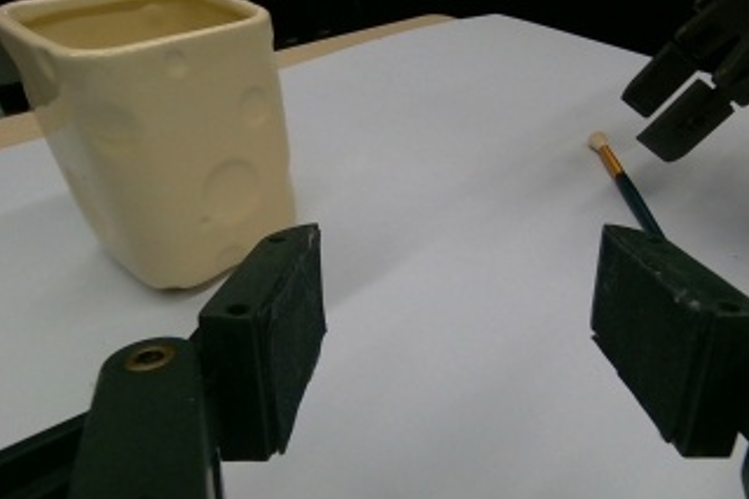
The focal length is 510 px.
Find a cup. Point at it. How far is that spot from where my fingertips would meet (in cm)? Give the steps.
Where the fingertips would meet: pixel (450, 240), depth ≈ 10.8 cm
Cup: pixel (143, 57), depth ≈ 16.7 cm
Forward = object depth - fingertip depth = 16.7 - 10.8 = 5.9 cm
Right of the fingertips ≈ -9.9 cm
Down from the fingertips ≈ -6.3 cm
Distance = √(forward² + right² + down²) = √(5.9² + (-9.9)² + (-6.3)²) = 13.1 cm
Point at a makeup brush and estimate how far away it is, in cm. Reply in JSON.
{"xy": [598, 139], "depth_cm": 35.4}
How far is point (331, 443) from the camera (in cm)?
17.9
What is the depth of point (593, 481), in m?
0.174
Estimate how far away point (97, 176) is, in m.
0.191
